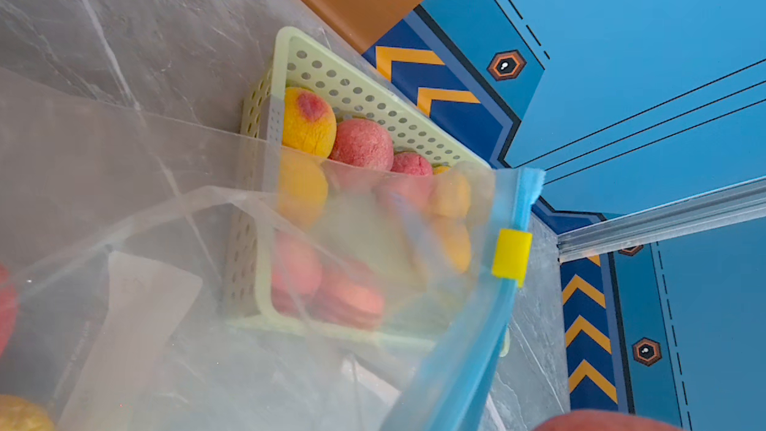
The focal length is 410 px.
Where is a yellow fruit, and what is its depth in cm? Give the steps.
Location: (308, 124)
Edge pixels: (307, 153), (312, 92)
Apparent size = sqrt((312 - 307)**2 + (153 - 92)**2) = 61 px
Physical size ~ 4.8 cm
Depth = focal length * physical size / apparent size = 410 * 4.8 / 61 = 32.3 cm
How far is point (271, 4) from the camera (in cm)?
41.0
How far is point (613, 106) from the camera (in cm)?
56.6
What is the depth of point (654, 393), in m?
0.697
